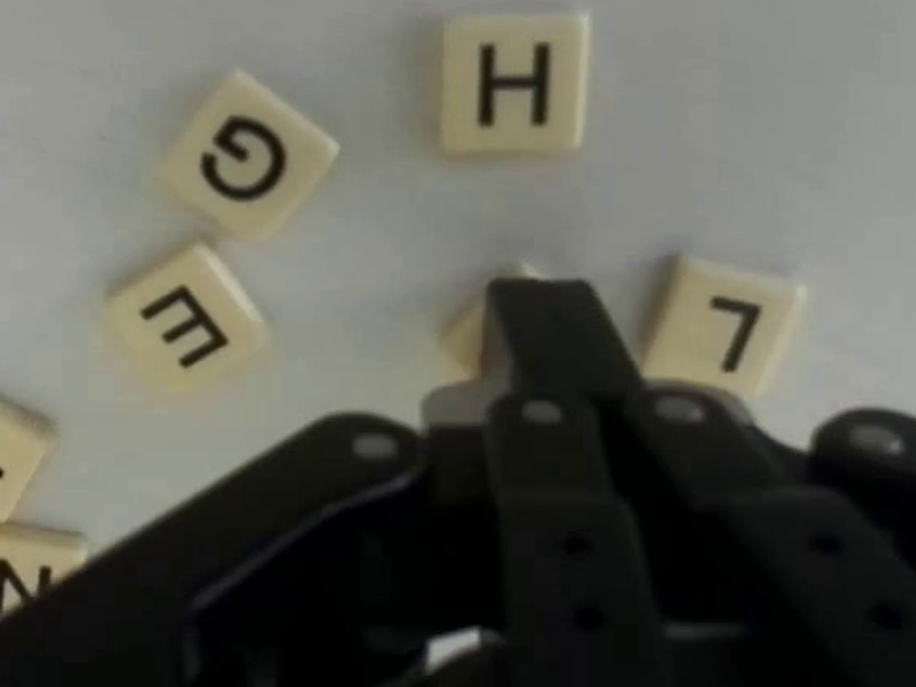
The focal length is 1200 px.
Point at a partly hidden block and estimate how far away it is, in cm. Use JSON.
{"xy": [728, 312], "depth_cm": 17.3}
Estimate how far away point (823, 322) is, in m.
0.176
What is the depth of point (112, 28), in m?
0.159
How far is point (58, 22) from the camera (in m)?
0.159
